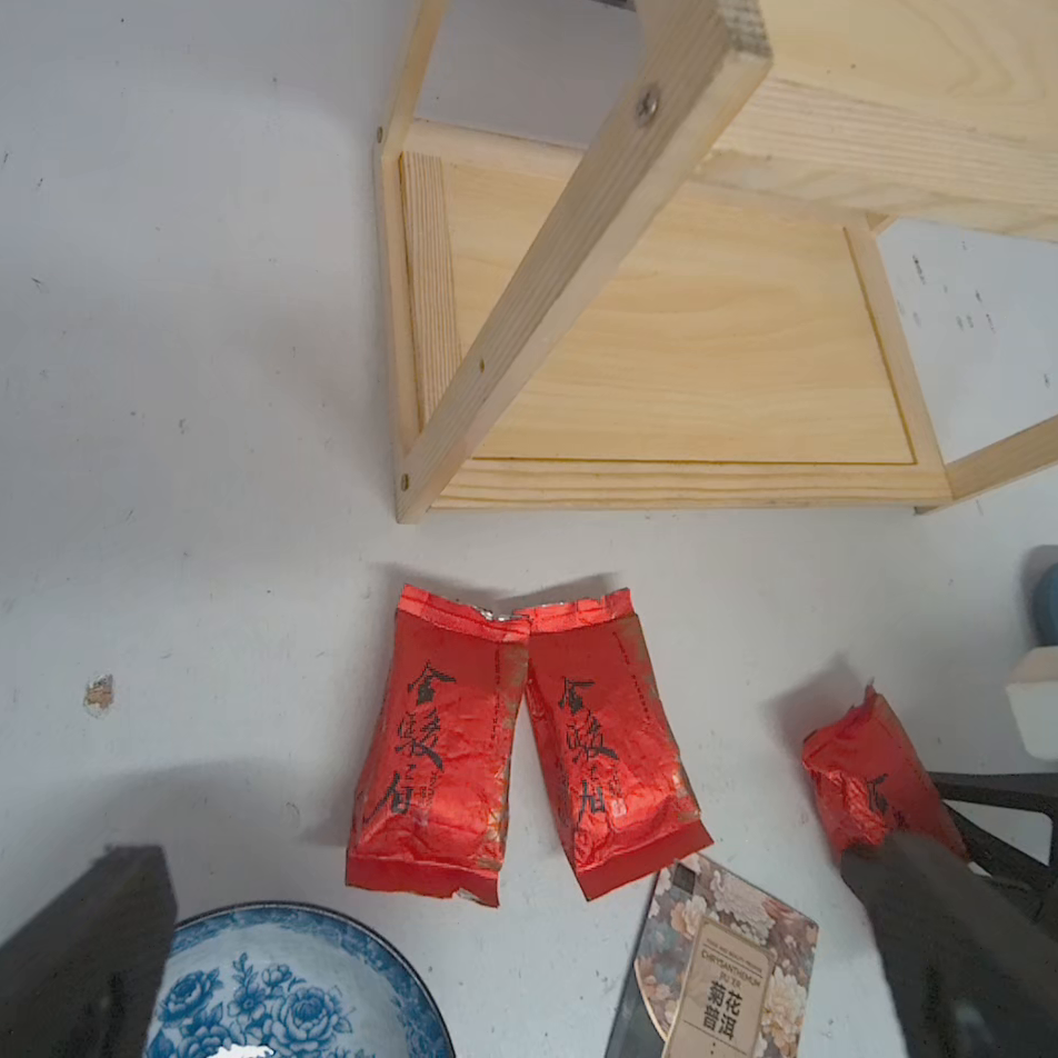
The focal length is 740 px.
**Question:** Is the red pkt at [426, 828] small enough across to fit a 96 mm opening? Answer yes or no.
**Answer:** Yes

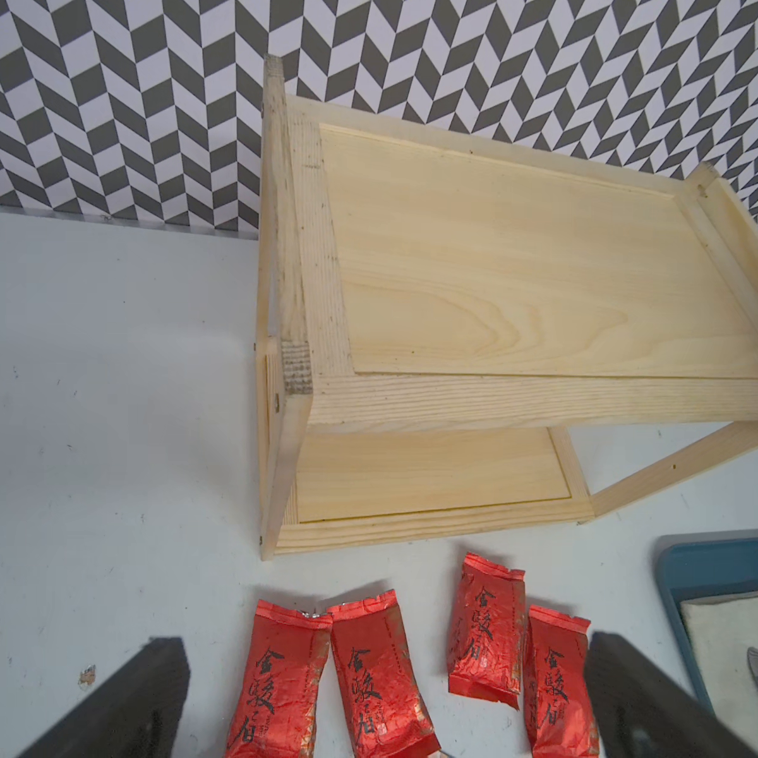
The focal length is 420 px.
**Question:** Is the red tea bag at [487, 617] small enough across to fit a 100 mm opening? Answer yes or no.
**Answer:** Yes

